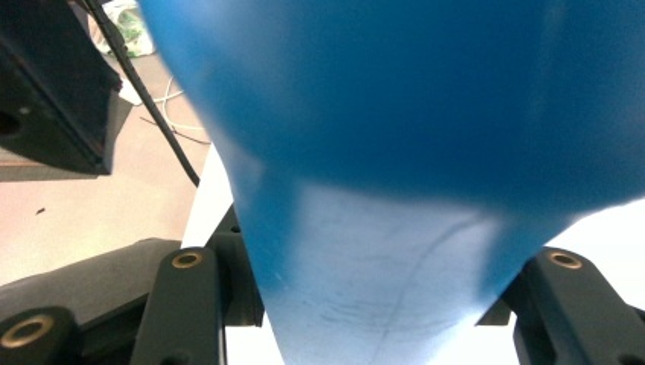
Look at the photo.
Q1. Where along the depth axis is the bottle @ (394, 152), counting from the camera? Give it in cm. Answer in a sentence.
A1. That's 4 cm.

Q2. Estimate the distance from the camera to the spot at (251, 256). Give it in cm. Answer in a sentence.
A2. It's 7 cm away.

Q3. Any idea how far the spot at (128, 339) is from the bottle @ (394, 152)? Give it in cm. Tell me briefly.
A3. 6 cm

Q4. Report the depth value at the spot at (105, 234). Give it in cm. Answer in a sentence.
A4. I'd say 110 cm.

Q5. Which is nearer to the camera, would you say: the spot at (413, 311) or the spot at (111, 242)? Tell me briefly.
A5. Should be the spot at (413, 311).

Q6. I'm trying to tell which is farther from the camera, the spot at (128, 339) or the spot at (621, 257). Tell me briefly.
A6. Probably the spot at (621, 257).

